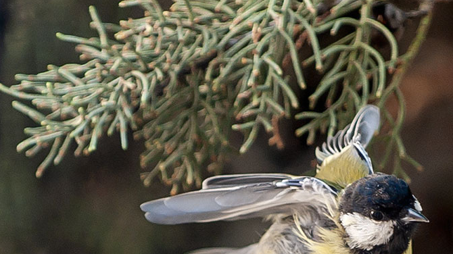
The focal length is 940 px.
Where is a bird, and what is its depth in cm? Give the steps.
Location: (310, 238)
Edge pixels: (149, 221), (428, 221)
Span in pixels = 428 - 149 = 279 px
True span ≈ 9.2 cm
Distance = focal length * true span / span in pixels = 940 * 9.2 / 279 = 31.0 cm
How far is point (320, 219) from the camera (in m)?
0.315
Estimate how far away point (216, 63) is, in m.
0.325
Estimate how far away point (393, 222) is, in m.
0.302
